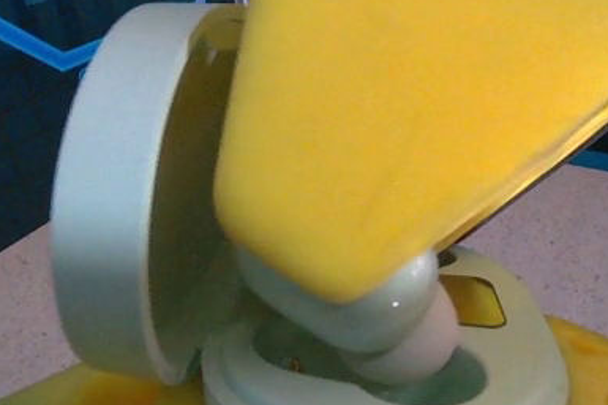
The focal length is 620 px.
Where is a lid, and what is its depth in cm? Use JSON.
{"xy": [146, 272], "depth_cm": 4.9}
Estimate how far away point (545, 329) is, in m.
0.069
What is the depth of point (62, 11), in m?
0.598
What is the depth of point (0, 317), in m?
0.499
